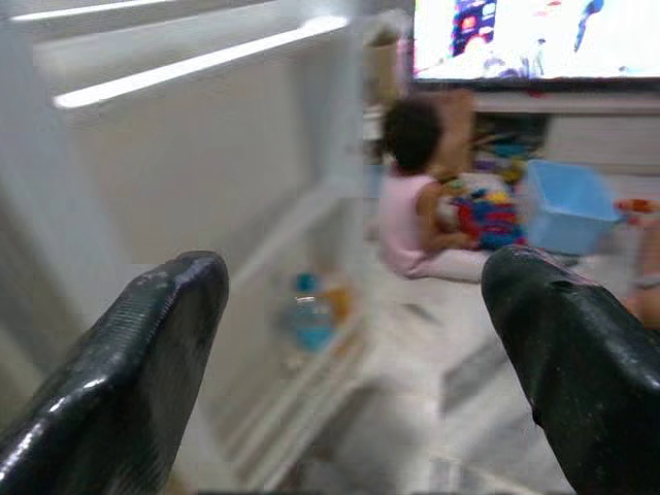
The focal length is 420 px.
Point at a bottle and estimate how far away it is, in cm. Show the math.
Pixel: (312, 314)
Endpoints: (313, 275), (313, 351)
Size in pixels = 351 − 275 = 76 px
Physical size ≈ 12.5 cm
Distance from the camera = focal length × physical size ÷ size in pixels = 420 × 12.5 ÷ 76 = 69.1 cm
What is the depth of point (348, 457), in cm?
89.9
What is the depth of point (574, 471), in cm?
7.0
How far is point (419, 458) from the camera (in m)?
0.886
